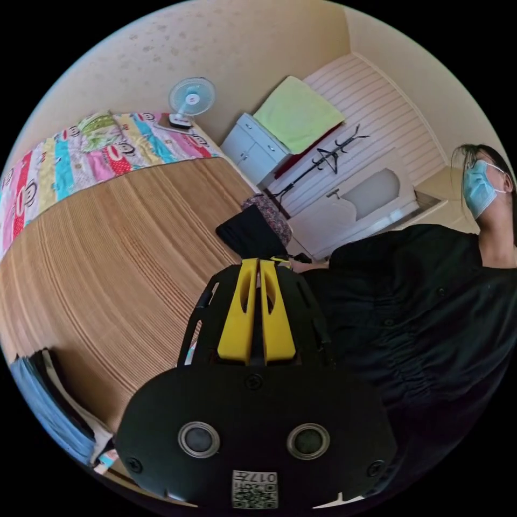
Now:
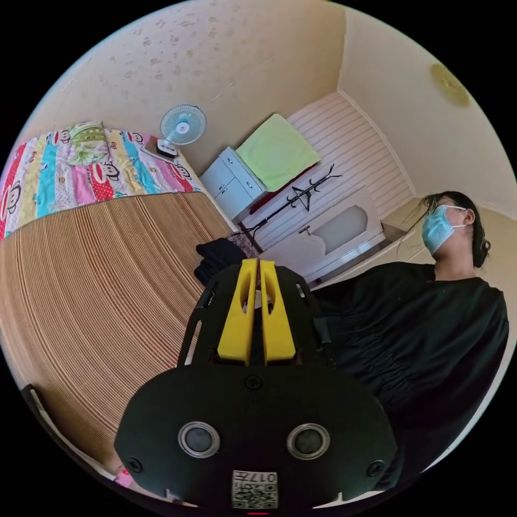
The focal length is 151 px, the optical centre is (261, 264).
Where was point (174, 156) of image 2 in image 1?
[188, 127]
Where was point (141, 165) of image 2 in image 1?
[156, 139]
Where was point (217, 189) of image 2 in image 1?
[239, 156]
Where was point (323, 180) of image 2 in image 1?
[349, 141]
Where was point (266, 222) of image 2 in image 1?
[292, 187]
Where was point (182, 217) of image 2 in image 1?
[201, 182]
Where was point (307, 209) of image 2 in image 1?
[335, 172]
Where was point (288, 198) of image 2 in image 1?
[314, 161]
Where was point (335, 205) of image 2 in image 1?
[365, 168]
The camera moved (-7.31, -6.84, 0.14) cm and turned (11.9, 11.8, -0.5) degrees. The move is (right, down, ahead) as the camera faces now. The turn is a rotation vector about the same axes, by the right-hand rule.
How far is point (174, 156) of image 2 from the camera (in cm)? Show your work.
In image 1: (188, 127)
Lens distortion: too large to triangulate
Depth ~ 119.0 cm
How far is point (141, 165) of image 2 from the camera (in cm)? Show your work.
In image 1: (156, 139)
Lens distortion: too large to triangulate
Depth ~ 78.3 cm
